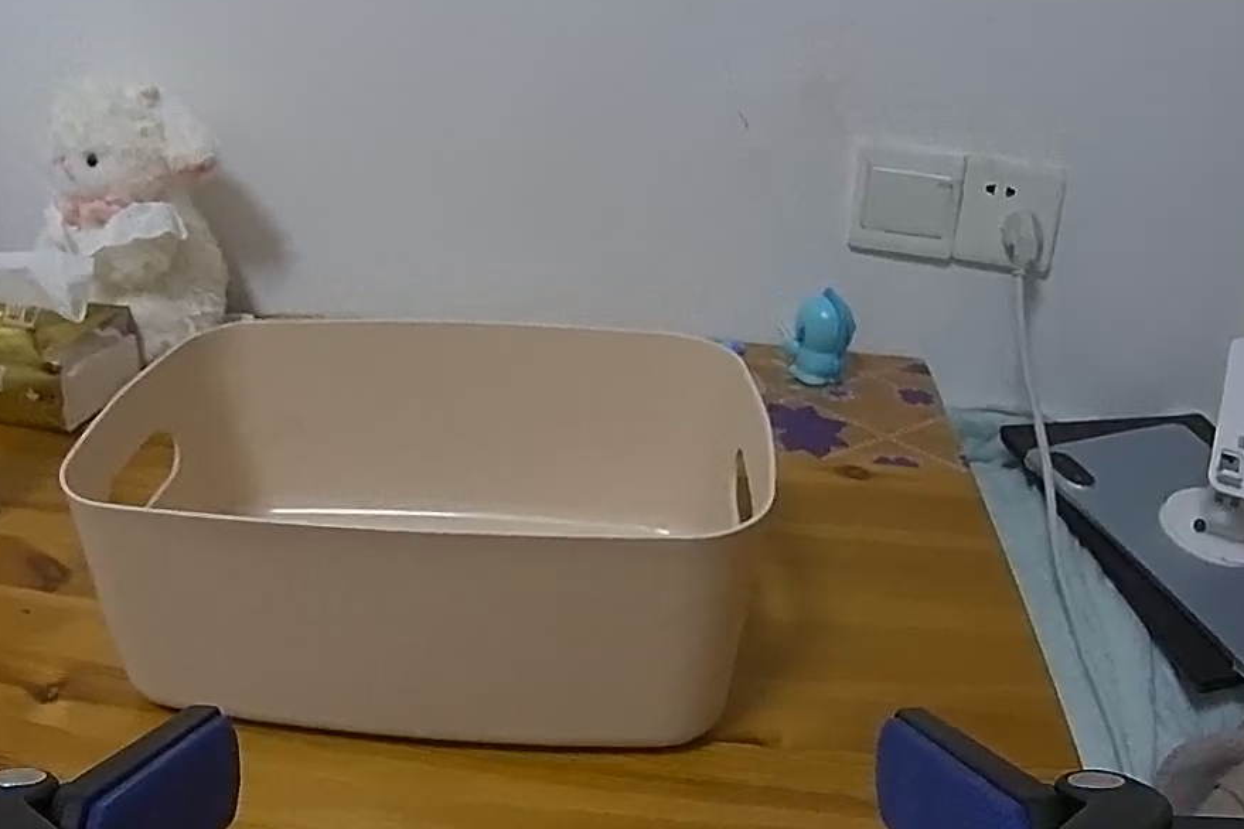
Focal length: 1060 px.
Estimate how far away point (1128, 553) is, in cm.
67.0
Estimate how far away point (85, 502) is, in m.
0.391
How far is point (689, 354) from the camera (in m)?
0.551
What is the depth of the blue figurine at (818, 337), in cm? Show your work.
Real size: about 7.6 cm
Endpoints: (804, 384), (834, 291)
Apparent size = sqrt((834 - 804)^2 + (384 - 291)^2) = 98 px
Distance = focal length * real size / apparent size = 1060 * 7.6 / 98 = 82.2 cm
